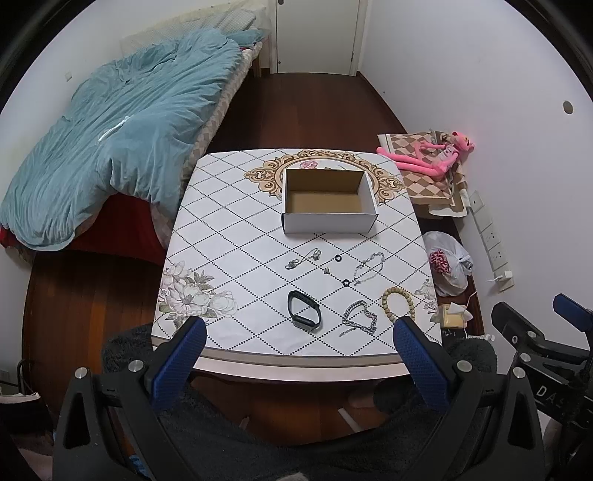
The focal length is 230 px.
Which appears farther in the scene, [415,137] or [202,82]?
[415,137]

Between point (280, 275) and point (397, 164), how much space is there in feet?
2.607

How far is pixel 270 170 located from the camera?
553 mm

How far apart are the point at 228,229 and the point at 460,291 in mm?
947

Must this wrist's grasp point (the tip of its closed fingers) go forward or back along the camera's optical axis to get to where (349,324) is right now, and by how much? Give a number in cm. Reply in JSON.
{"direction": "forward", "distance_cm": 25.5}

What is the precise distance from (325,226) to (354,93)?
6.424 ft

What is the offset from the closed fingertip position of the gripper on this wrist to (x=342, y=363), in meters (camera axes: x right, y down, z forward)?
(0.077, 0.159, 0.225)

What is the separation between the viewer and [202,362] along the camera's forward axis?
13.65 inches

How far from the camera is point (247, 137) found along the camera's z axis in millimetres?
1302

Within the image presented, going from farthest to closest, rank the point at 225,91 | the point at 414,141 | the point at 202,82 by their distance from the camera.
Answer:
1. the point at 414,141
2. the point at 225,91
3. the point at 202,82

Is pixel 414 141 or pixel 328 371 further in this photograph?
pixel 414 141

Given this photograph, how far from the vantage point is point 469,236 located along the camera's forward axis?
0.834 m

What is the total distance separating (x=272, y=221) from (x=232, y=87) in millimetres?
886

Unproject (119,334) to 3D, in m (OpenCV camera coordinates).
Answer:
(-0.366, 0.170, 0.337)

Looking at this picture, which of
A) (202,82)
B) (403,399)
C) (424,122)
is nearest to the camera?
(403,399)

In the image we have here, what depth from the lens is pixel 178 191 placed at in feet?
1.623

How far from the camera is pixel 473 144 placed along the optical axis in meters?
0.701

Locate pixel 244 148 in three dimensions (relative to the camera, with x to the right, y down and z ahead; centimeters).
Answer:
(-32.4, -62.3, 125.0)

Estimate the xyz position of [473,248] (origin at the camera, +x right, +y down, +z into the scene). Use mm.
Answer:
(794, -14, 808)

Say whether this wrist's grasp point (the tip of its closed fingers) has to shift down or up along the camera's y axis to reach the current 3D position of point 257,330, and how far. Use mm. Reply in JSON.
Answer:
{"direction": "down", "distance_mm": 105}

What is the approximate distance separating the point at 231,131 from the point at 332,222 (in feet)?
4.226

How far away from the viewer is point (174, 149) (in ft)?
1.548

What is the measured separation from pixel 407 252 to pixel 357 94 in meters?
1.933

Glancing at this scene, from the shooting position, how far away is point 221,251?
0.447m

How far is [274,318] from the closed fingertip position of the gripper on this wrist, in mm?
276

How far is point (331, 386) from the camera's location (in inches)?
27.83

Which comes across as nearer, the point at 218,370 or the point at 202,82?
the point at 218,370
